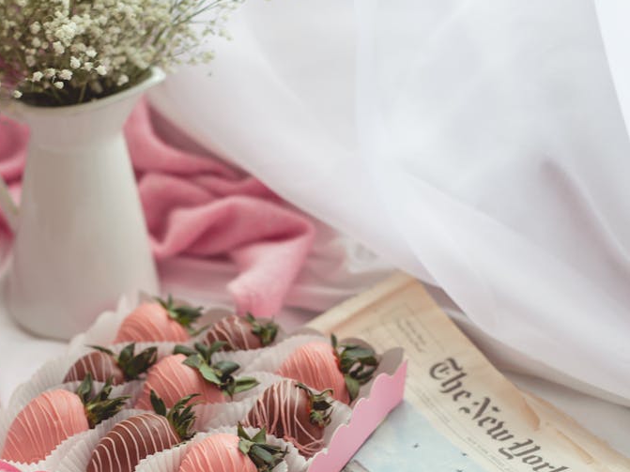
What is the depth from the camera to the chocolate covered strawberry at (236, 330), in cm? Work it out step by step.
Opposite edges: (204, 333), (279, 332)
Physical size across the view ≈ 6.3 cm
Size in pixels = √((279 - 204)² + (333 - 332)²) = 75 px
Focal length ≈ 1030 px
Distance from the camera = focal length · physical size / size in pixels = 1030 · 6.3 / 75 = 86.5 cm
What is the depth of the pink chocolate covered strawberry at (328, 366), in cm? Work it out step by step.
Opposite edges: (295, 348), (370, 381)
Physical size across the view ≈ 6.4 cm
Size in pixels = √((370 - 295)² + (381 - 348)²) = 82 px
Distance from the camera = focal length · physical size / size in pixels = 1030 · 6.4 / 82 = 80.4 cm
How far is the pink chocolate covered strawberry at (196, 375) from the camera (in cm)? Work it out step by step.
Opposite edges: (140, 395), (256, 383)
Physical size across the view ≈ 9.0 cm
Size in pixels = √((256 - 140)² + (395 - 383)²) = 117 px
Distance from the camera = focal length · physical size / size in pixels = 1030 · 9.0 / 117 = 79.2 cm
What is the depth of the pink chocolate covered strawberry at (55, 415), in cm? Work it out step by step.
Opposite edges: (1, 458), (112, 386)
Physical size across the view ≈ 9.8 cm
Size in pixels = √((112 - 1)² + (458 - 386)²) = 132 px
Distance from the camera = focal length · physical size / size in pixels = 1030 · 9.8 / 132 = 76.5 cm
